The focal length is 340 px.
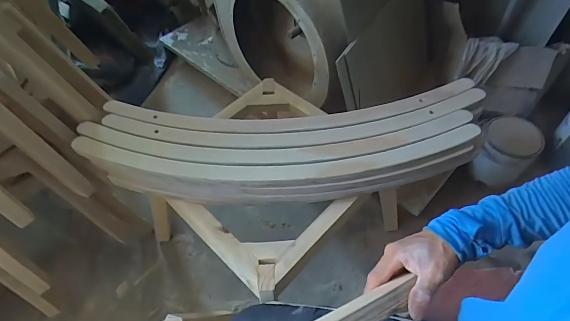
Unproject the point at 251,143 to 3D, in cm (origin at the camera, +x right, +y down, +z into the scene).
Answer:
(-7.2, -3.6, 74.1)

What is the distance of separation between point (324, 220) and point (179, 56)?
3.854ft

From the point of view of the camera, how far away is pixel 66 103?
0.747 meters

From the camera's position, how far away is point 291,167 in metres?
0.703

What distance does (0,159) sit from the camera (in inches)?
28.75

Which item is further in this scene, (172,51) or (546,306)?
(172,51)

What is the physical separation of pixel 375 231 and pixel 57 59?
103.2 centimetres

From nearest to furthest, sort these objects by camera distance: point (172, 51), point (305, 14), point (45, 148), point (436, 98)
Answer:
point (45, 148), point (436, 98), point (305, 14), point (172, 51)

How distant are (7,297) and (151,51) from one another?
1116 mm

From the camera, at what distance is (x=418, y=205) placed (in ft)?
3.664

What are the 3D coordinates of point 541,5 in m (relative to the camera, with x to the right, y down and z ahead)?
(0.895, -0.542, 1.194)

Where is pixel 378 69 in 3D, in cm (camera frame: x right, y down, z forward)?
(31.8, -30.8, 116.0)

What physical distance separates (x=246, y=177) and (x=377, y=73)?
706 millimetres

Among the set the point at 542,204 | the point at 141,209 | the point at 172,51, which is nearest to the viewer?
the point at 542,204

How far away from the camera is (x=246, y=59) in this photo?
121.1cm

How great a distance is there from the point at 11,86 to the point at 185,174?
1.243 ft

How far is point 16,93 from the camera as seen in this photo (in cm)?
68.4

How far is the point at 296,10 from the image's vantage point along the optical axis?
3.092 feet

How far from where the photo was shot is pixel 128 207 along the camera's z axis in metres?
1.069

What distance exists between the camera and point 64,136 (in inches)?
31.18

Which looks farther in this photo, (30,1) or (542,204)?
(30,1)

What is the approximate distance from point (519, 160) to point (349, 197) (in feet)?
2.444

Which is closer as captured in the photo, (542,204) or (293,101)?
(542,204)
